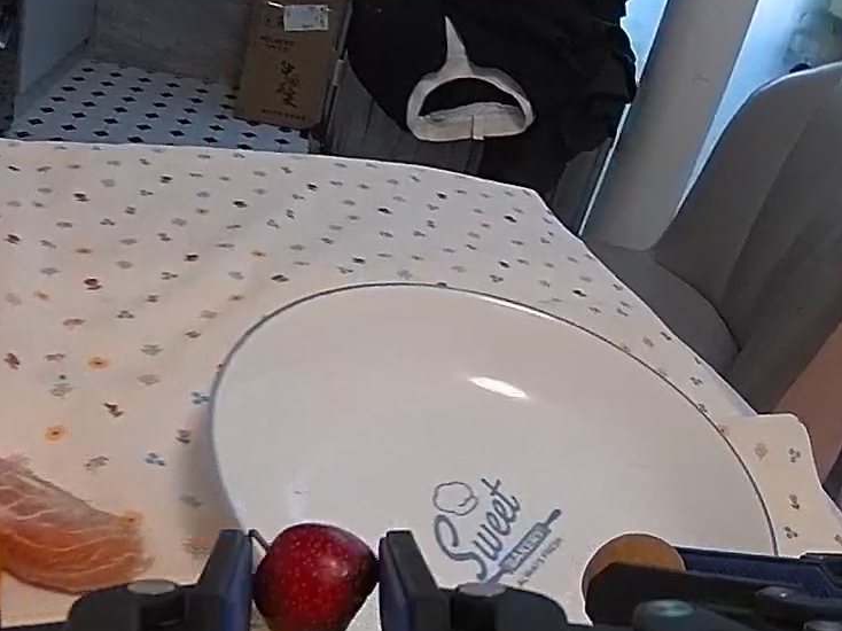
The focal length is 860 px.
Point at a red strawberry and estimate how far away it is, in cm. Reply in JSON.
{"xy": [316, 582], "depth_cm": 13.2}
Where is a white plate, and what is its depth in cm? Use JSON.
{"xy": [480, 375], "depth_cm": 35.1}
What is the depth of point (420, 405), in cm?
33.8
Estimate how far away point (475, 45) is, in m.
1.14
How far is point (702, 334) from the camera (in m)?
1.10
